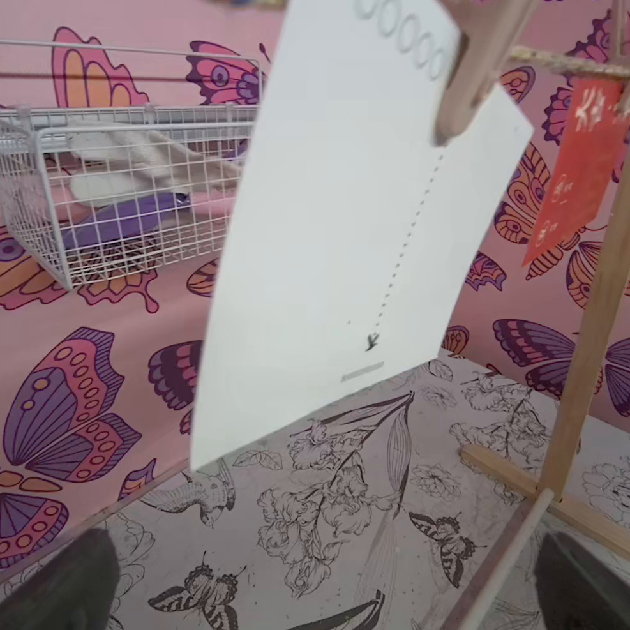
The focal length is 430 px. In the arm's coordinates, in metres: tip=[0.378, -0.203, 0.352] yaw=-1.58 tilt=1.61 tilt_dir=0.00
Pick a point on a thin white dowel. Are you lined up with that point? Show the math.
Thin white dowel: at (482, 605)
Spot straight below the gripper: below the image
Error right in the image ≈ 0.151 m
Error up in the image ≈ 0.198 m
Image right, in the arm's axes = (cos(yaw), sin(yaw)) = (cos(-1.58), sin(-1.58)) = (-0.009, -1.000)
Image up, in the arm's axes = (-sin(yaw), cos(yaw)) = (1.000, -0.009)
Move = error right * image right + error up * image up = 0.151 * (-0.009, -1.000) + 0.198 * (1.000, -0.009) = (0.197, -0.153) m
Goal = tip + move = (0.378, -0.203) + (0.197, -0.153) = (0.575, -0.356) m
Distance to move = sqrt(0.197^2 + (-0.153)^2) = 0.249 m
Lined up (within 0.02 m)? 0.249 >= 0.02, so no
